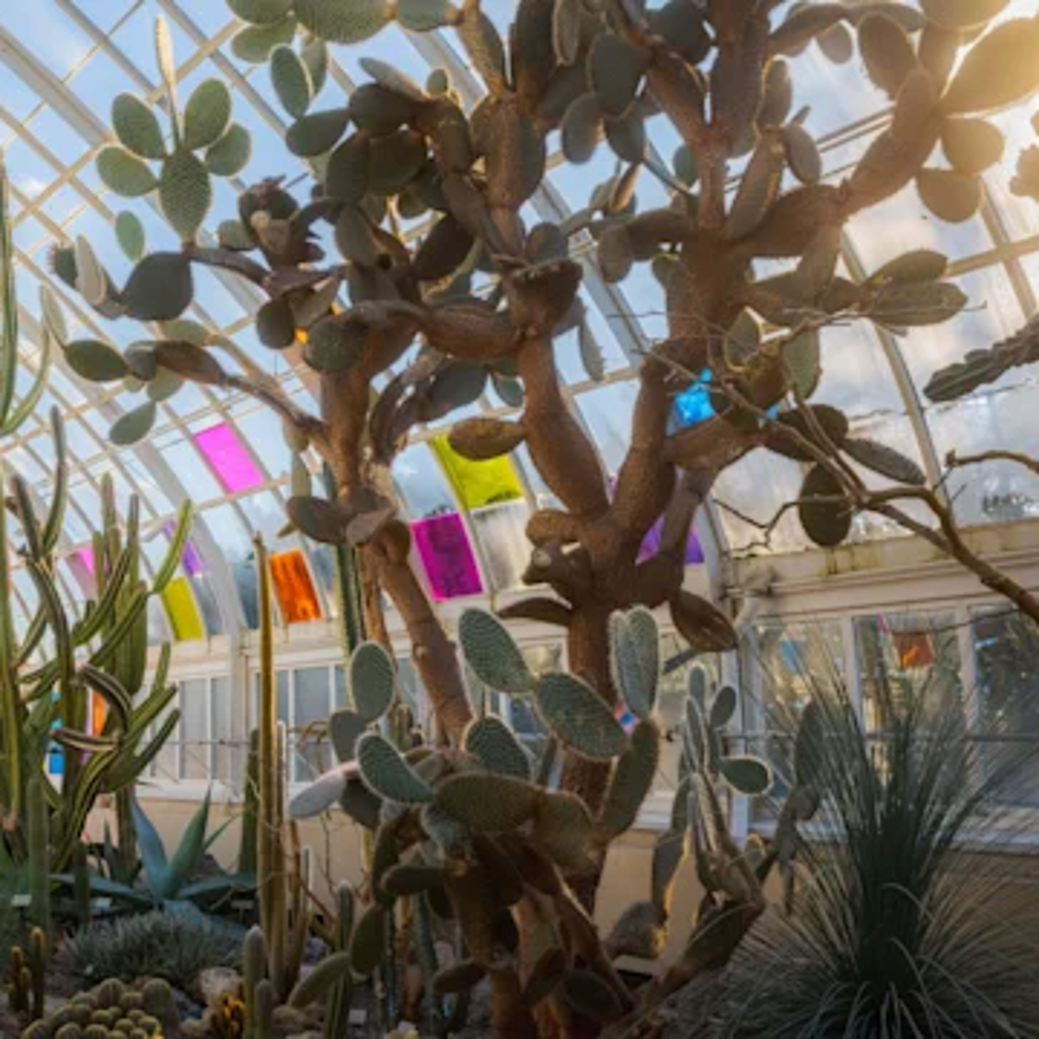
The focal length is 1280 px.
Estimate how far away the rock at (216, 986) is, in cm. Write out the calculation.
Endpoints: (195, 984), (241, 984)
Real span ≈ 15.5 cm
Span in pixels = 241 - 195 = 46 px
Distance = focal length × real span / span in pixels = 1280 × 15.5 / 46 = 431.3 cm
